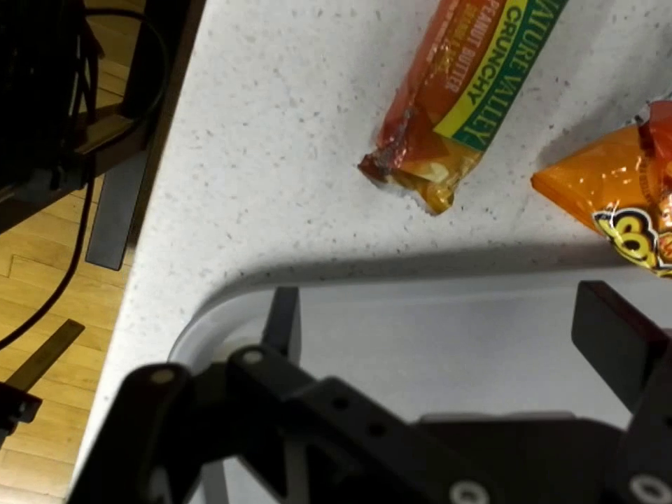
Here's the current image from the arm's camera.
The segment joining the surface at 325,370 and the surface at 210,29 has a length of 16.6 cm.
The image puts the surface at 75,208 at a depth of 111.4 cm.
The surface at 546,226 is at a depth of 24.3 cm.
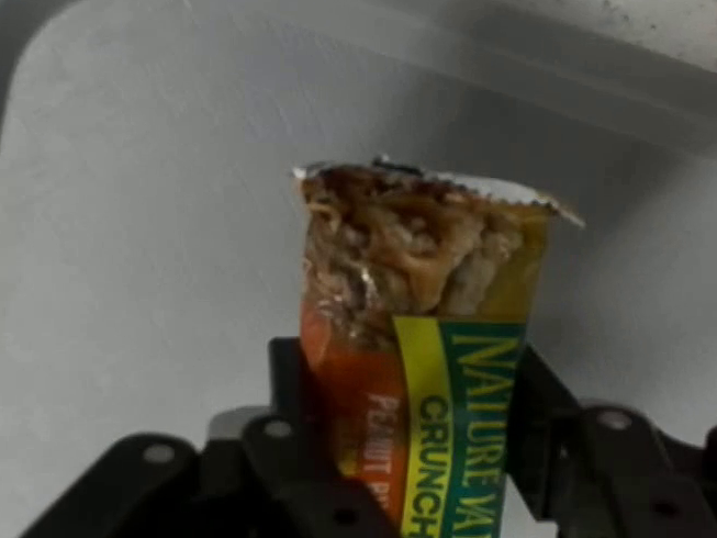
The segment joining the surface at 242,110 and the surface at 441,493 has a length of 10.9 cm.
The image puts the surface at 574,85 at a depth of 21.1 cm.
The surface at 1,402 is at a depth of 22.1 cm.
